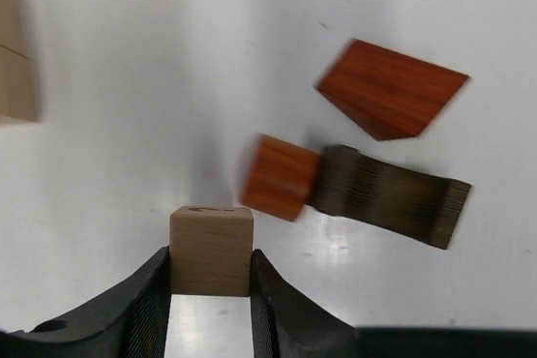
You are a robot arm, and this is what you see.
- how far forward along the tool axis is the reddish cube at 281,177 relative to the finger tips
Answer in centimeters.
- 3.9 centimeters
- how far forward along the tool axis is the reddish wedge at 390,87 relative to the finger tips
Answer in centimeters.
- 6.0 centimeters
- how far forward along the tool axis is the dark block at 392,208 relative to the finger tips
Answer in centimeters.
- 2.9 centimeters
- From the wrist camera view, how far is the light tan cube at 211,241 from the fingertips? Answer in centimeters.
- 2.0 centimeters
- is the reddish wedge at 390,87 on the gripper's right side
True or false?
- true
- What lateral offset do the fingertips have to make up to be aligned with the reddish cube at 281,177? Answer in centimeters.
- right 3.0 centimeters
- Which way is the dark block at 392,208 from the gripper, left or right?
- right
